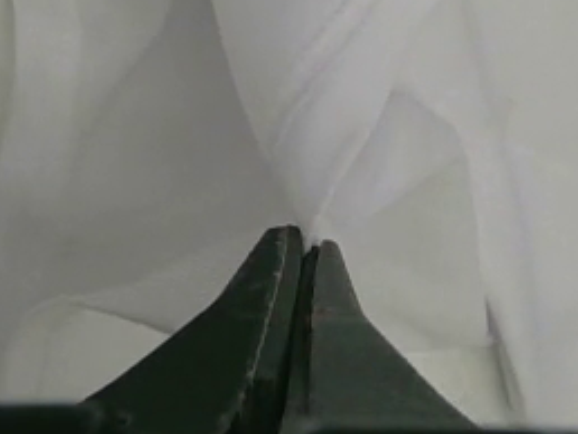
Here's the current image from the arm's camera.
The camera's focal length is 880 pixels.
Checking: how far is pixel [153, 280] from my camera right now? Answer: approx. 26.5 centimetres
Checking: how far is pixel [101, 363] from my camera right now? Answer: approx. 26.9 centimetres
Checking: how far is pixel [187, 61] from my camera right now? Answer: approx. 25.5 centimetres
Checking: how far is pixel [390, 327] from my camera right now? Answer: approx. 30.3 centimetres
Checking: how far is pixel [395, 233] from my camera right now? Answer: approx. 29.5 centimetres
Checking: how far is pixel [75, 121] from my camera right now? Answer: approx. 24.8 centimetres
